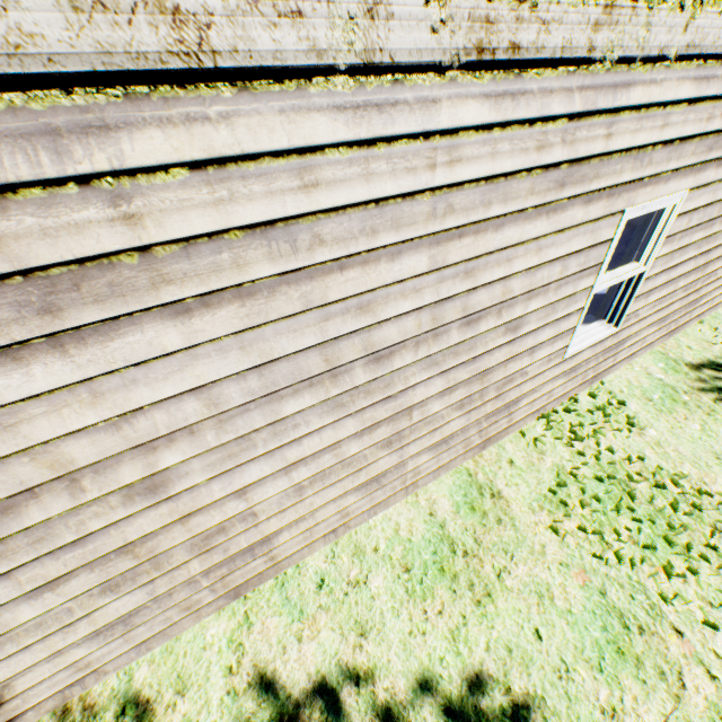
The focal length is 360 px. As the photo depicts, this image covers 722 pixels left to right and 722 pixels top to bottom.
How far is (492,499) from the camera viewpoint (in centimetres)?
378

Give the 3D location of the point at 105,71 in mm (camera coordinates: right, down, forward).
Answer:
(-758, -858, 1070)

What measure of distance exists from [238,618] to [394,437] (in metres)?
2.00

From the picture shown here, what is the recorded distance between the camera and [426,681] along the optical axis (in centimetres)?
268

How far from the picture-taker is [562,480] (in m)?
3.82

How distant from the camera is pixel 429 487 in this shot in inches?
154

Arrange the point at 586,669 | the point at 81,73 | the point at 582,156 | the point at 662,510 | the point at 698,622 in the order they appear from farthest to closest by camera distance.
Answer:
the point at 662,510
the point at 698,622
the point at 586,669
the point at 582,156
the point at 81,73

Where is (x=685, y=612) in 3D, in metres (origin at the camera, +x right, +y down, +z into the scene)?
(2.67, 2.07, 2.97)

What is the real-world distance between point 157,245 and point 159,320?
1.06 ft

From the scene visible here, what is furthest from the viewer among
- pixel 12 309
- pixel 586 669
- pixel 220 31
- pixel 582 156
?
pixel 586 669

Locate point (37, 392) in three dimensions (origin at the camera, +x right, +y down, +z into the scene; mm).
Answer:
(-1286, 123, 1437)

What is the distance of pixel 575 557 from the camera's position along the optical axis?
3316mm

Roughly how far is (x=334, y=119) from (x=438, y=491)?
11.5 feet

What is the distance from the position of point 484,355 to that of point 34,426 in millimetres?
2913

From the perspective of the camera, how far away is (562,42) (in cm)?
183

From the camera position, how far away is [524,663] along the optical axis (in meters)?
2.74

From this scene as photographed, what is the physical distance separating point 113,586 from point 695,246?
255 inches

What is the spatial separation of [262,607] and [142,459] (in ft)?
6.63

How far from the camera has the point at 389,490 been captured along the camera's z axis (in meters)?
3.53

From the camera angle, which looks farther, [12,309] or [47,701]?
[47,701]

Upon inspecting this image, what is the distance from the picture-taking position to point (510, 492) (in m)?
3.84

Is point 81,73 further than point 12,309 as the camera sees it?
No

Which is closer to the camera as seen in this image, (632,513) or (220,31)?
(220,31)
